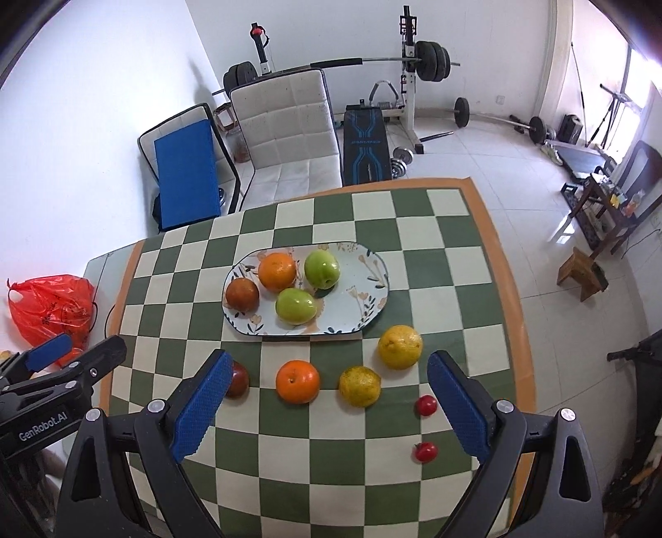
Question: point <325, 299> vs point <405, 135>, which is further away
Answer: point <405, 135>

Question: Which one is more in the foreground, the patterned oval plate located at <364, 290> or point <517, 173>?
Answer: the patterned oval plate located at <364, 290>

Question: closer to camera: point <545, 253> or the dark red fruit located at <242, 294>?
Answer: the dark red fruit located at <242, 294>

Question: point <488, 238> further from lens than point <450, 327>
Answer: yes

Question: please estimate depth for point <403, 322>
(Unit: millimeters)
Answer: 376 millimetres

